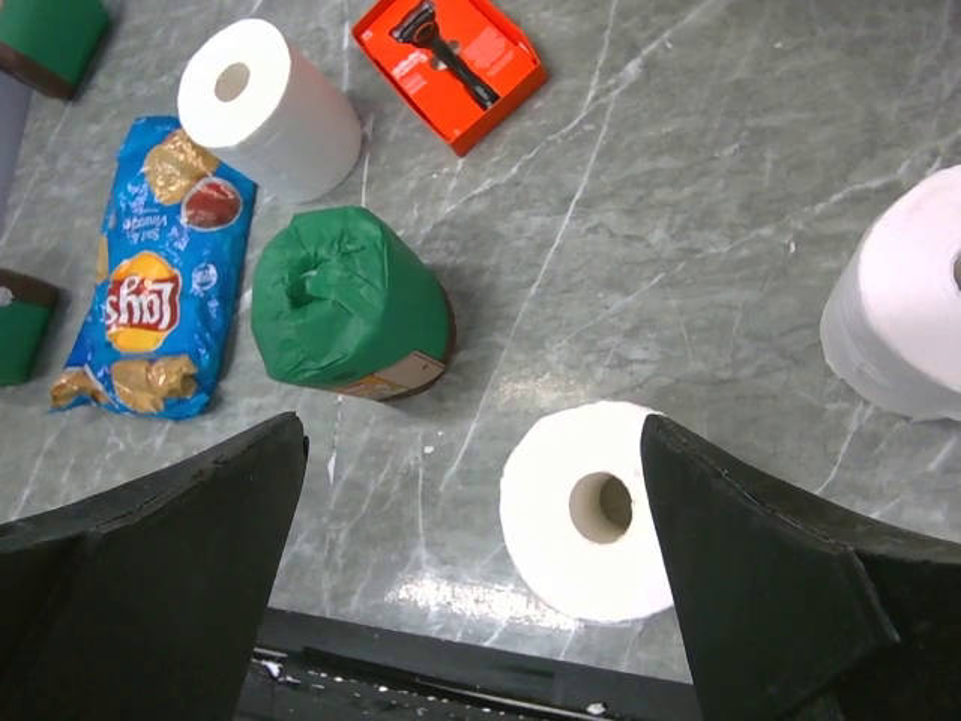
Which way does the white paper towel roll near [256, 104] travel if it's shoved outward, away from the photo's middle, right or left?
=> left
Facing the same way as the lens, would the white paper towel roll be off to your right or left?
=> left
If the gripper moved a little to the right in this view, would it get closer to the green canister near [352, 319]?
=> no
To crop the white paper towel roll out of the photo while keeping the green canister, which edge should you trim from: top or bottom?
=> top
